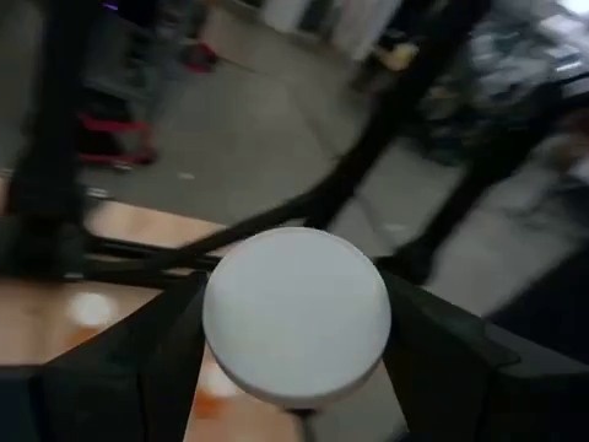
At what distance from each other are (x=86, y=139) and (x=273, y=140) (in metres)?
1.68

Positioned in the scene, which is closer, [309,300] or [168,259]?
[309,300]

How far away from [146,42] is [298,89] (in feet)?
6.92

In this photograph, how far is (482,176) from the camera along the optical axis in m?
0.53

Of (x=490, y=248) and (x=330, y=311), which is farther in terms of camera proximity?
(x=490, y=248)

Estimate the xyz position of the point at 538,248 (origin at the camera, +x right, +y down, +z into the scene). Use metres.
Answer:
(2.460, 0.283, 4.249)

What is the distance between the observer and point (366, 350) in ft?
0.31

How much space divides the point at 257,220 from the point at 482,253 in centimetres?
339.0

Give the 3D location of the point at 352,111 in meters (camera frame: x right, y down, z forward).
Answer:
(0.696, -1.339, 4.939)

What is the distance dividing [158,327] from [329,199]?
1.644ft

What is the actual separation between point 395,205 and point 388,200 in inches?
2.80

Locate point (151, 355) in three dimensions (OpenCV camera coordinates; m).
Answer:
(-0.023, 0.021, 0.061)

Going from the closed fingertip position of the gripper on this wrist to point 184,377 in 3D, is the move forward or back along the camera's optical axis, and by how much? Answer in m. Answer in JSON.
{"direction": "back", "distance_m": 0.029}

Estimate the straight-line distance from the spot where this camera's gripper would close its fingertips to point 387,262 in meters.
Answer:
0.64

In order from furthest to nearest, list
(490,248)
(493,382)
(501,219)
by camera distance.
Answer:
(501,219) → (490,248) → (493,382)

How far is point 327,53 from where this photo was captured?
5.56 metres

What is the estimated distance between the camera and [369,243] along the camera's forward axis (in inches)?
106.06

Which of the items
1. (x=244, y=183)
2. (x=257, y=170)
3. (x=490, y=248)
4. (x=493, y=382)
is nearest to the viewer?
(x=493, y=382)

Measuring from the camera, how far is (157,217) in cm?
70.2

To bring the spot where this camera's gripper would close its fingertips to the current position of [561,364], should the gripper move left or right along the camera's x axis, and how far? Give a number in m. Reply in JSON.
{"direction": "right", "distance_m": 0.042}

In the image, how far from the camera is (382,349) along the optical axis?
9.5 cm

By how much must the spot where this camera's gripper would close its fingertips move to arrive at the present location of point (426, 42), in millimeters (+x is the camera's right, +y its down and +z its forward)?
(149, -223, 356)

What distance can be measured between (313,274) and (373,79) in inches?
229.86

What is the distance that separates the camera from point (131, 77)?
7.280ft

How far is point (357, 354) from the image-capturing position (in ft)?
0.31

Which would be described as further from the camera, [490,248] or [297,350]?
[490,248]

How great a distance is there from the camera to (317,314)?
9.9cm
